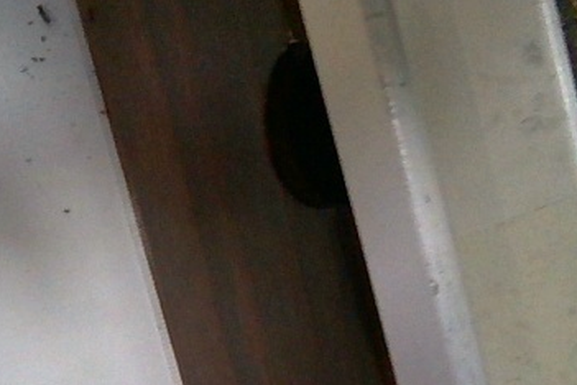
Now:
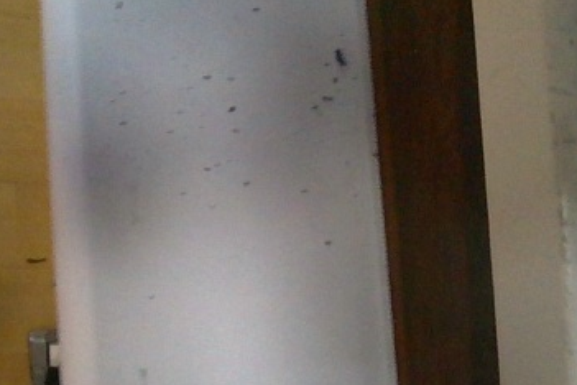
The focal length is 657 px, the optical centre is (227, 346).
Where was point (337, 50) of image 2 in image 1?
[39, 6]
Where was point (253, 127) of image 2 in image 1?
out of view
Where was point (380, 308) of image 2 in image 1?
[138, 269]
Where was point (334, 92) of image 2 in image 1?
[44, 52]
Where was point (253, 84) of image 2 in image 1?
out of view
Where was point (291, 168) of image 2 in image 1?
[9, 137]
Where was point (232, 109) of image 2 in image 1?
out of view
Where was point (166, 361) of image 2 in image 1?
out of view
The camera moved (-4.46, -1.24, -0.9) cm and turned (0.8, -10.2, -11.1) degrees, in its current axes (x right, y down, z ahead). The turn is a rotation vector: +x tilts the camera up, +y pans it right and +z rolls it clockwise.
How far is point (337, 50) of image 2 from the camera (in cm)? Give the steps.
Match in image 1: (39, 6)
Lens distortion: small
Without the rotation = (39, 6) rotated by (-0.8, 10.2, 11.1) degrees = (226, 8)
Disparity in x = 226 - 337 = -111 px
Pixels from centre = 226 - 227 = -1 px
Depth = (focal length * move right - pixels from centre * move ahead) / disparity = (657 * (-4.46) - (-1) * (-0.9)) / (-111) = (-2930.22 - 0.9) / (-111) = -2931.12 / (-111) = 26.4 cm
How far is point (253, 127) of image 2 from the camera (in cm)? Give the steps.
Match in image 1: out of view, so can't triangulate
Depth ≈ 24.6 cm
